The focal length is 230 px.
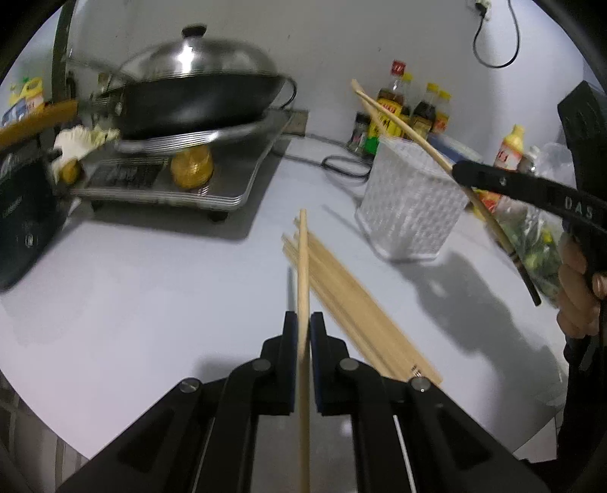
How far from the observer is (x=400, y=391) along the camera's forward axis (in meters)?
0.068

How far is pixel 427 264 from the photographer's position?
10.40 inches

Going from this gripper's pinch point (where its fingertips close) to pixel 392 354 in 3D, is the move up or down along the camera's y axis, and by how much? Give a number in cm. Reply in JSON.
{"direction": "down", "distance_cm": 4.4}

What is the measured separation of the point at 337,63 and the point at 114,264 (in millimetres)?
626

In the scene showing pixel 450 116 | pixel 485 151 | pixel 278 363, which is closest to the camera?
pixel 278 363

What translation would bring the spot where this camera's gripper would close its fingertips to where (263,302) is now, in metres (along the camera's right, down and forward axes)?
(-0.032, 0.003, 0.068)

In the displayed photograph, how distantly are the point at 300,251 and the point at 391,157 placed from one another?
147 mm

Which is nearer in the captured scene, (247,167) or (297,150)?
(247,167)

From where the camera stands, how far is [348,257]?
25.3 cm

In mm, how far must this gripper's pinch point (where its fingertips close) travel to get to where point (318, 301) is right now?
77

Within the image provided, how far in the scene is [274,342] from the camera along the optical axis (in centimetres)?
10.0

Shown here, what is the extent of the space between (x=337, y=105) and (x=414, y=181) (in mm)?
463

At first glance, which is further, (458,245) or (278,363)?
(458,245)

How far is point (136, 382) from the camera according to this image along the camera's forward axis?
0.411ft

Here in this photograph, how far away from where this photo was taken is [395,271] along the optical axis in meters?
0.247

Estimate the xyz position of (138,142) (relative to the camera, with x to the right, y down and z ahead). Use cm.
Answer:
(-21.5, -15.4, 22.4)

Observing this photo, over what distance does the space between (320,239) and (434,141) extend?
355 mm

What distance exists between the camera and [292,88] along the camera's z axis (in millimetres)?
483

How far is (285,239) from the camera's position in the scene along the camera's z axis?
259mm

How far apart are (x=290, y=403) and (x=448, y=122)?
74.3 cm

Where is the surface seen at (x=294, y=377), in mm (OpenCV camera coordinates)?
(-2, 44, 79)

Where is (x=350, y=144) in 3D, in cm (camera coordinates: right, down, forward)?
(12.4, -28.3, 52.1)

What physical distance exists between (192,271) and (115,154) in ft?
0.725

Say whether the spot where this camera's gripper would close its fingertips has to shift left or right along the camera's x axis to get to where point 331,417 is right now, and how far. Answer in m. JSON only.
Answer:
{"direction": "right", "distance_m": 0.022}

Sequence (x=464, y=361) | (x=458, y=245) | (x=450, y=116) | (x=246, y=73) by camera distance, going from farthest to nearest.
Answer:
(x=450, y=116)
(x=458, y=245)
(x=246, y=73)
(x=464, y=361)

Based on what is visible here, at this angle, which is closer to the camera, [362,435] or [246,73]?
[362,435]

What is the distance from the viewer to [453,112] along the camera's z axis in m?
0.460
